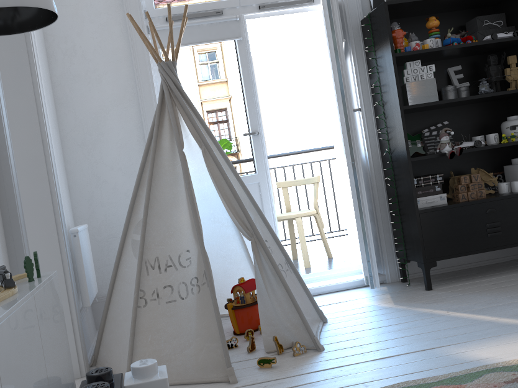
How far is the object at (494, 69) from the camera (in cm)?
342.3
